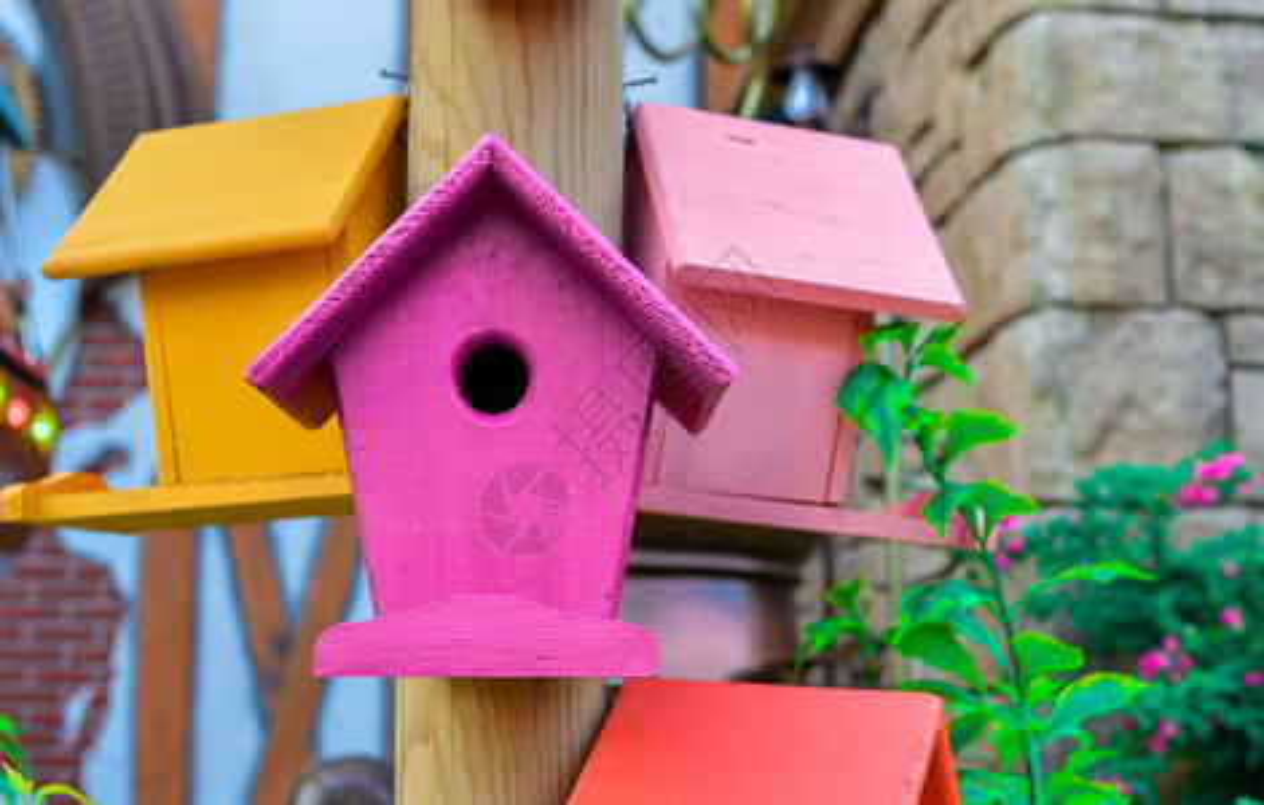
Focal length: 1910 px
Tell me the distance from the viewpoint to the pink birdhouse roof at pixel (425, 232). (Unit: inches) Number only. 30.8
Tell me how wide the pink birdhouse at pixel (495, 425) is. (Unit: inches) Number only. 7.4
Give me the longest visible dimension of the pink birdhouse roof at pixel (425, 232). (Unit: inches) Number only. 7.6
